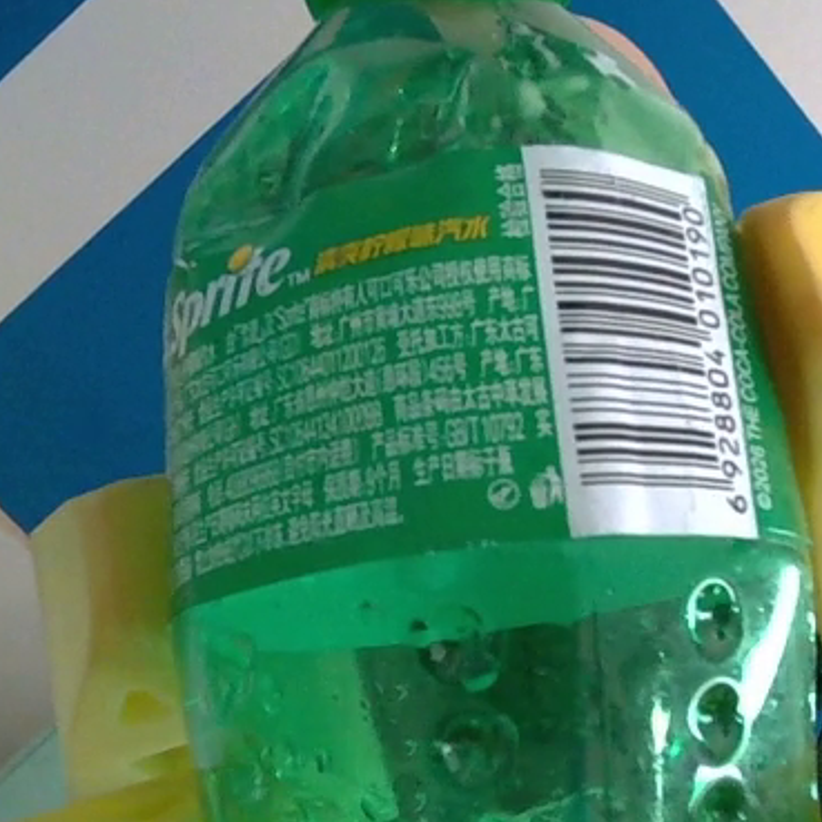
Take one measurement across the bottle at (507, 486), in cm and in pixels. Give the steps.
Actual size ≈ 5.1 cm
Endpoints: (174, 520), (788, 458)
Size in pixels = √((788 - 174)² + (520 - 458)²) = 617 px
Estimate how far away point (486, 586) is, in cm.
6.1
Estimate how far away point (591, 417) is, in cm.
6.4
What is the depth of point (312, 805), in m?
0.07
